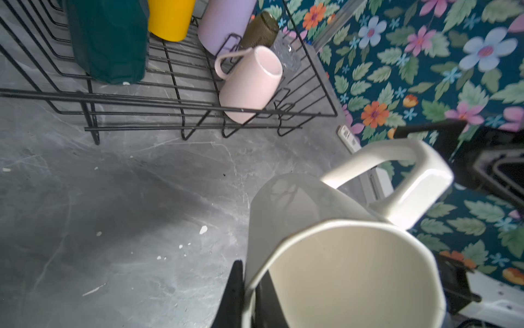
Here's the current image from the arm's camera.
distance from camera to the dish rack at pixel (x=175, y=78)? Roughly 326 millimetres.
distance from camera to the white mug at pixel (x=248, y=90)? Roughly 286 millimetres.
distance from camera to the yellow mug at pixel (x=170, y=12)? Roughly 281 millimetres.
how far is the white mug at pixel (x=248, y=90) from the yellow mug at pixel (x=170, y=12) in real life About 163 millimetres.
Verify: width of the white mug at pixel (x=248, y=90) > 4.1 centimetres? yep
